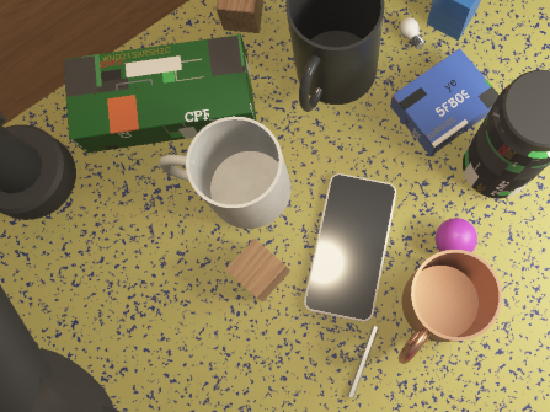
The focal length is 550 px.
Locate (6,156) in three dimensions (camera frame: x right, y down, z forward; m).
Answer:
(-0.241, -0.043, 0.550)

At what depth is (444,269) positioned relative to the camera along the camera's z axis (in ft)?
1.83

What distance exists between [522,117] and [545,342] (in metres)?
0.24

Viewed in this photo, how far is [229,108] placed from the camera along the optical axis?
1.943 ft

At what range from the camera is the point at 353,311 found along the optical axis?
1.818 ft

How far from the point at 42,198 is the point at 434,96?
41.7 cm

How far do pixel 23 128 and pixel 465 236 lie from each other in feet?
1.52

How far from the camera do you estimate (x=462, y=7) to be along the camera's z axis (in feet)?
1.89

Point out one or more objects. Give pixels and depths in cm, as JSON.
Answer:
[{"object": "mug", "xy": [335, 20], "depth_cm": 62.3}, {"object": "bulb", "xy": [411, 32], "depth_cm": 61.6}]

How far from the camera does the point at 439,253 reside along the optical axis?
487 millimetres

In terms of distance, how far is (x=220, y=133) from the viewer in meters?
0.56

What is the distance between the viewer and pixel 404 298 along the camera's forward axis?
53.8 cm

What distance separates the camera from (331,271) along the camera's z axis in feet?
1.86

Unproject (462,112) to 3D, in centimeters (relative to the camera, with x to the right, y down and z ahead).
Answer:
(19.9, -9.9, 57.3)
